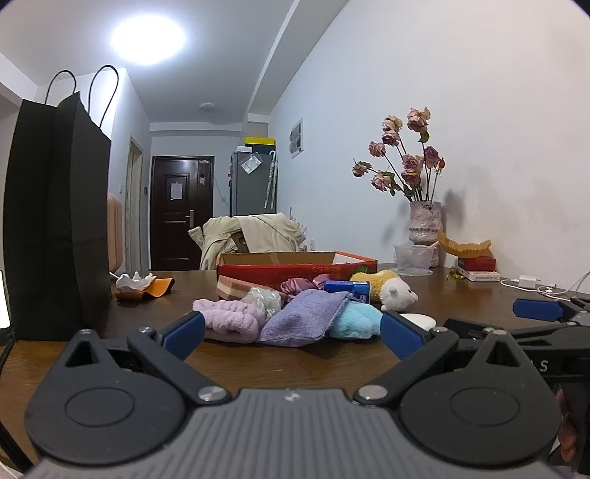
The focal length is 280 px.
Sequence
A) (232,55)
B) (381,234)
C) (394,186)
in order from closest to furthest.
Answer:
(394,186)
(381,234)
(232,55)

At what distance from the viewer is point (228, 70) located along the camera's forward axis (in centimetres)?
278.0

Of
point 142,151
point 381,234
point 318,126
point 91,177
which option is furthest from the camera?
point 142,151

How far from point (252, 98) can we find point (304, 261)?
3.434 m

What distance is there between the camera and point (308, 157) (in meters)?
2.363

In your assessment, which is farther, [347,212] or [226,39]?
[226,39]

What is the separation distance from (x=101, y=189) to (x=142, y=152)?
14.044 ft

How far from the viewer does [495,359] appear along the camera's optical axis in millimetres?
76

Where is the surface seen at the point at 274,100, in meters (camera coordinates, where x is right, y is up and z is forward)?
(-0.281, 2.006, 3.419)

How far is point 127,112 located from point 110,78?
0.604 meters

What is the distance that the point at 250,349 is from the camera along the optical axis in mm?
310

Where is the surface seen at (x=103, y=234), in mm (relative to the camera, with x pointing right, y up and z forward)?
(-366, 23, 433)

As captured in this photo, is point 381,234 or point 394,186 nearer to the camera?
point 394,186

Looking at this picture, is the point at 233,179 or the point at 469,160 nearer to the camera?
the point at 469,160

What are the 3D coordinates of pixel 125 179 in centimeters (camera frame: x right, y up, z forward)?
(-226.8, 89.3, 312.3)

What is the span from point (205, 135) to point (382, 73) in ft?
13.721

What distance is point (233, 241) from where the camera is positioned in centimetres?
141.3

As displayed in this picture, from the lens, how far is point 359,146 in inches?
60.72

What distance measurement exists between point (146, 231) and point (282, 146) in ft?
9.608

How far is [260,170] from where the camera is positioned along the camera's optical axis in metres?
3.369

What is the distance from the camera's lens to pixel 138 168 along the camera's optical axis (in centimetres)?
378.4

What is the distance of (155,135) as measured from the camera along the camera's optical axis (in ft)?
14.242

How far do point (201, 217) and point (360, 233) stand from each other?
389.0cm
